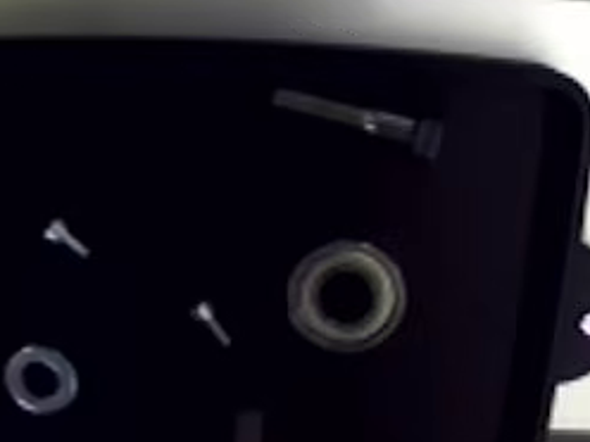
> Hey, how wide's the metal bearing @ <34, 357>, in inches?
Approximately 0.9 inches
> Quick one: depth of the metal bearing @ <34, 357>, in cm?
Approximately 27.9 centimetres
